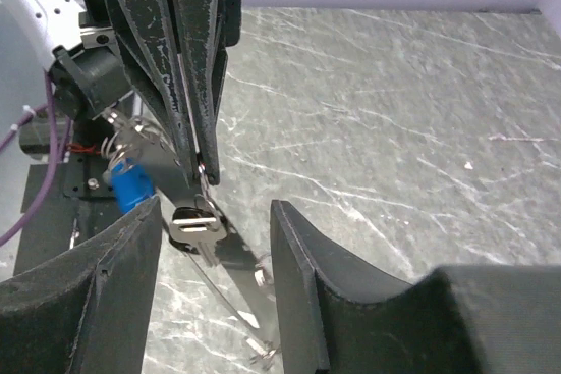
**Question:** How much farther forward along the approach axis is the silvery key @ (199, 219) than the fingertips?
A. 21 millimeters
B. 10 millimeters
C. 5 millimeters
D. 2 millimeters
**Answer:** A.

